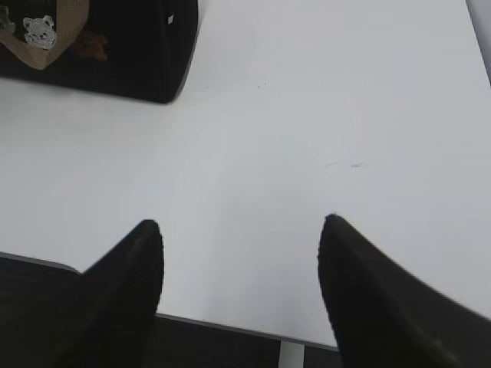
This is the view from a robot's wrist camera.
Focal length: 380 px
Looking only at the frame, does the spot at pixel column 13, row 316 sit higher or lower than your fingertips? lower
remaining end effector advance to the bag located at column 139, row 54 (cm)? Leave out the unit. 31.6
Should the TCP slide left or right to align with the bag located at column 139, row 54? left
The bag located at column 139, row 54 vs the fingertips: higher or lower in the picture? higher
